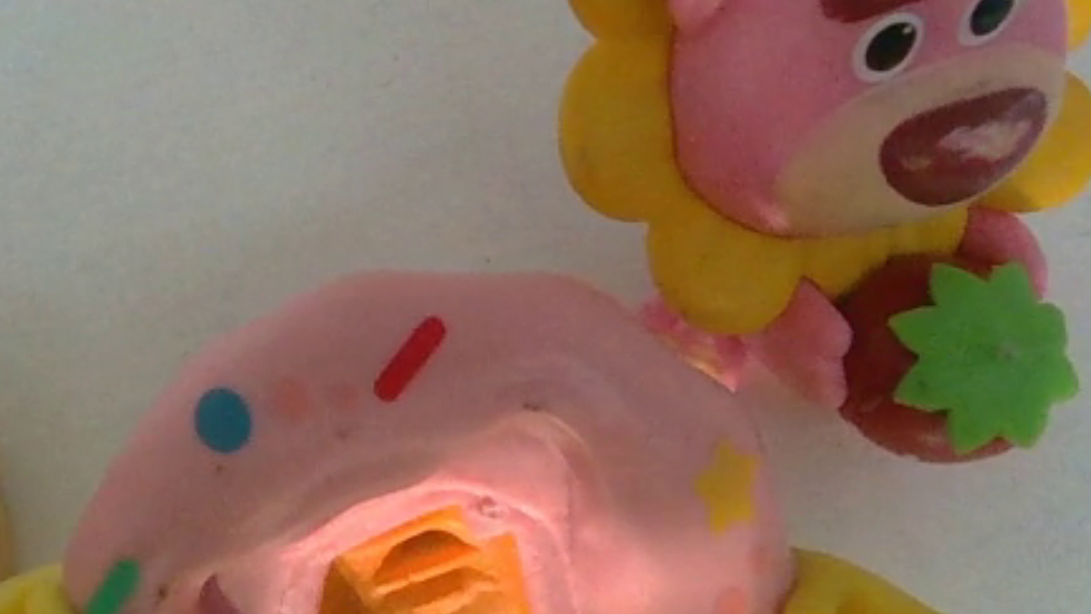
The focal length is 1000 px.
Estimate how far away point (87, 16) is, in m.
0.154
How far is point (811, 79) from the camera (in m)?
0.081
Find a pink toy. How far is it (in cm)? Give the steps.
Position in the image: (428, 574)
Opposite edges: (66, 567), (789, 567)
Apparent size = 789 - 66 = 723 px
Actual size: about 5.7 cm
Distance from the camera = focal length * actual size / apparent size = 1000 * 5.7 / 723 = 7.9 cm
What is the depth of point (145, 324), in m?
0.129
